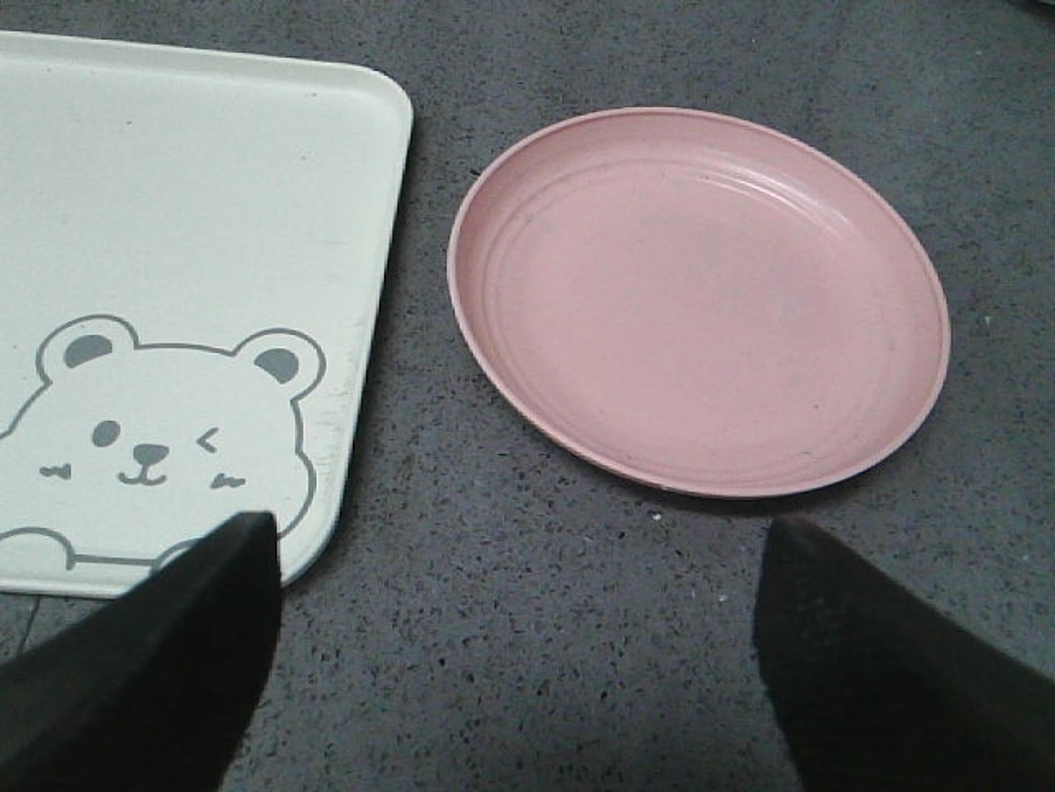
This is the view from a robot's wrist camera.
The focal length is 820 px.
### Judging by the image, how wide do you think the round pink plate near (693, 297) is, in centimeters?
19.4

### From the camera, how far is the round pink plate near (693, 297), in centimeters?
34.8

